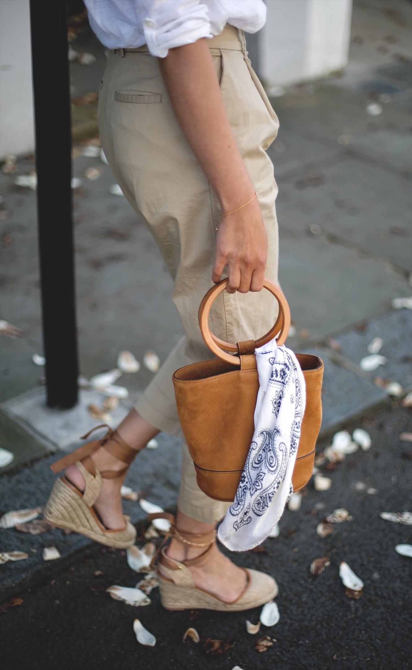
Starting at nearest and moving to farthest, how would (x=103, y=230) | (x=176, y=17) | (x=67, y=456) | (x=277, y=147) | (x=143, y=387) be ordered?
(x=176, y=17), (x=67, y=456), (x=143, y=387), (x=103, y=230), (x=277, y=147)

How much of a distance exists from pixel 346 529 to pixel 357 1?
356 inches

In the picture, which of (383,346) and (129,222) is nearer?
(383,346)

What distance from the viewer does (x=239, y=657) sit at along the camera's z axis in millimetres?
1812

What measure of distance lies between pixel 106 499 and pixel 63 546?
10.4 inches

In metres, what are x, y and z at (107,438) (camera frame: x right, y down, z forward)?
(-0.30, 0.31, 1.93)

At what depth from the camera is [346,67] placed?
7.05 meters

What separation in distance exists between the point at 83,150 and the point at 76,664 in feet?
13.4

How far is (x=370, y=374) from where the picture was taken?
9.71 feet

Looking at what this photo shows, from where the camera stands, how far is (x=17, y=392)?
2631 mm

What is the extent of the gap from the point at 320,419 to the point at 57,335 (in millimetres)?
1122

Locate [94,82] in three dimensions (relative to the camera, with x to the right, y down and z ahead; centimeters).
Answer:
(-95, -217, 548)

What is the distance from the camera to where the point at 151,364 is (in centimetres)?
289

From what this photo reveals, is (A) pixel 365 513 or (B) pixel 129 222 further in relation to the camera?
(B) pixel 129 222

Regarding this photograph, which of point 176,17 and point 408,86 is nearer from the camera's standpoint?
point 176,17

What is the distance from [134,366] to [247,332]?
53.8 inches

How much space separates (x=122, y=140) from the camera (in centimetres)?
143

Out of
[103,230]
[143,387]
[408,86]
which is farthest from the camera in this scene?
[408,86]

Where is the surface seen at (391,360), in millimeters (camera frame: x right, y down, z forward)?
(884, 123, 3051)

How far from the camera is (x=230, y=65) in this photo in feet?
4.57

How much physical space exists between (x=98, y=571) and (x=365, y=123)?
4.97 meters

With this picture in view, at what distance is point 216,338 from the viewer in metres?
1.50

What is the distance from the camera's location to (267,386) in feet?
4.58
